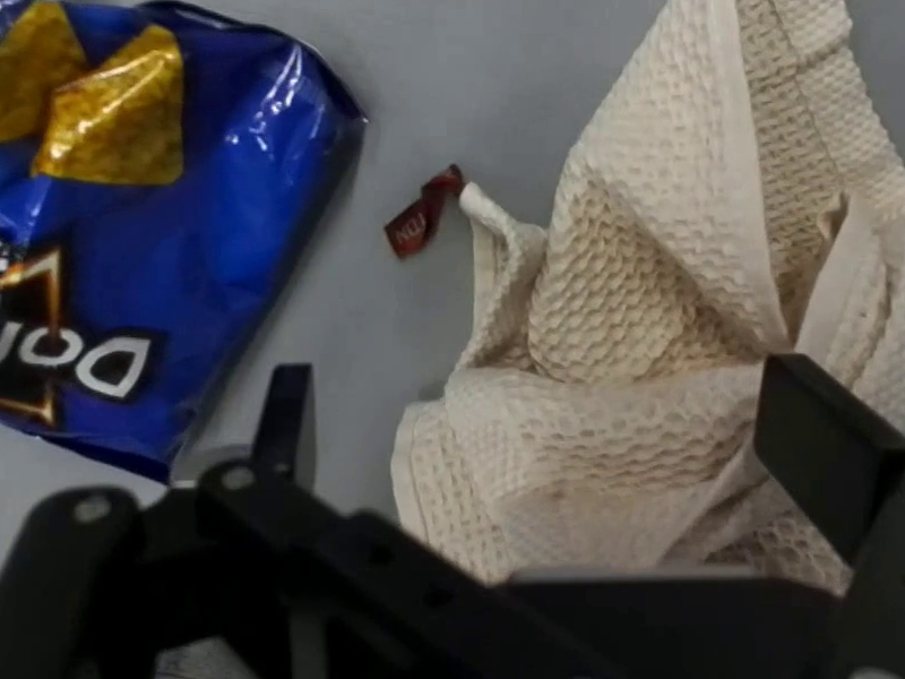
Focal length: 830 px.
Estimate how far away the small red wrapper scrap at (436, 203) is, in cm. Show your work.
True size: about 3.1 cm
Endpoints: (392, 250), (462, 176)
Size in pixels = sqrt((462 - 392)^2 + (250 - 176)^2) = 102 px
Distance = focal length * true size / size in pixels = 830 * 3.1 / 102 = 25.2 cm
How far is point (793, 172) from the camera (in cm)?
22.4
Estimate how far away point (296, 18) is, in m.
0.234
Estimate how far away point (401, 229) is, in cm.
25.4
